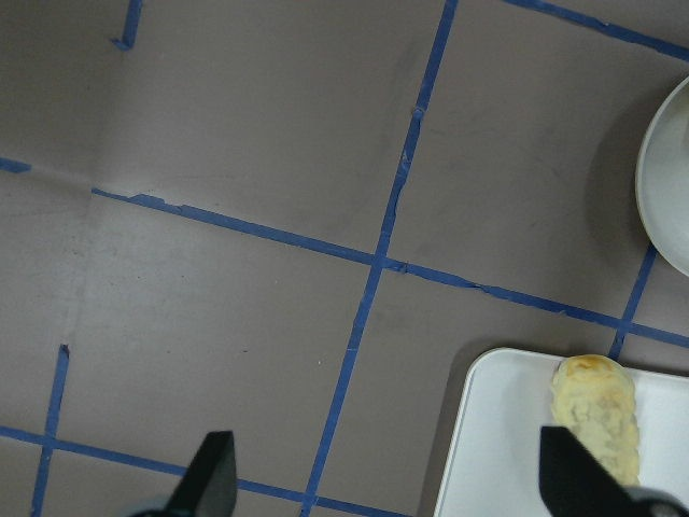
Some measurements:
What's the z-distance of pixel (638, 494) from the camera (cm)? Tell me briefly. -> From the viewpoint of this photo, pixel (638, 494) is 48.5cm away.
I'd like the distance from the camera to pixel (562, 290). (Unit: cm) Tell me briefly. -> Pixel (562, 290) is at a depth of 45.0cm.
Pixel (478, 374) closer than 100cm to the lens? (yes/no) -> Yes
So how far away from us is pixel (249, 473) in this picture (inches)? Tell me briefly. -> The estimated depth of pixel (249, 473) from the camera is 18.3in.
